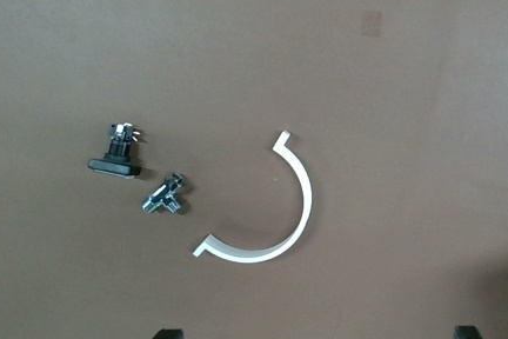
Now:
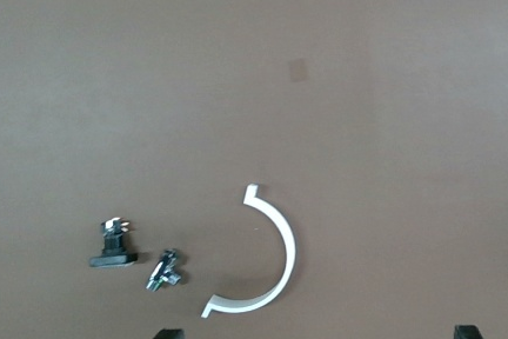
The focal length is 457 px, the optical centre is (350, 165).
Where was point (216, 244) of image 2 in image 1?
[229, 183]
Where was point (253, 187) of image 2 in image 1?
[285, 135]
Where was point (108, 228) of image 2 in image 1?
[118, 133]
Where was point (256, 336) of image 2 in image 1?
[243, 289]
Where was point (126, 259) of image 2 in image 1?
[128, 171]
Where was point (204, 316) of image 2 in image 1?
[195, 254]
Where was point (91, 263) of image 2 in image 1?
[89, 163]
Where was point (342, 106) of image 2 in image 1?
[407, 77]
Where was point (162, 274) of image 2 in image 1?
[162, 198]
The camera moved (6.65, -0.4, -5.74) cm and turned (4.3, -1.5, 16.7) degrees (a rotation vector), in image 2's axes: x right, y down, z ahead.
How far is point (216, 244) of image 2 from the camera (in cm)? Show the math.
In image 1: (229, 183)
Lens distortion: small
With the camera's turn undone = (229, 183) rotated by (-4.3, 1.5, -16.7) degrees = (256, 249)
Shift in x = 256 - 216 = 40 px
Pixels from centre = 256 - 350 = -94 px
Depth = (focal length * move right - pixels from centre * move ahead) / shift = (457 * 6.65 - (-94) * (-5.74)) / 40 = (3039.05 - 539.56) / 40 = 2499.49 / 40 = 62.5 cm
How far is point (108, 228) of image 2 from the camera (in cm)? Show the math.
In image 1: (118, 133)
Lens distortion: small
With the camera's turn undone = (118, 133) rotated by (-4.3, 1.5, -16.7) degrees = (138, 233)
Shift in x = 138 - 108 = 30 px
Pixels from centre = 138 - 350 = -212 px
Depth = (focal length * move right - pixels from centre * move ahead) / shift = (457 * 6.65 - (-212) * (-5.74)) / 30 = (3039.05 - 1216.88) / 30 = 1822.17 / 30 = 60.7 cm
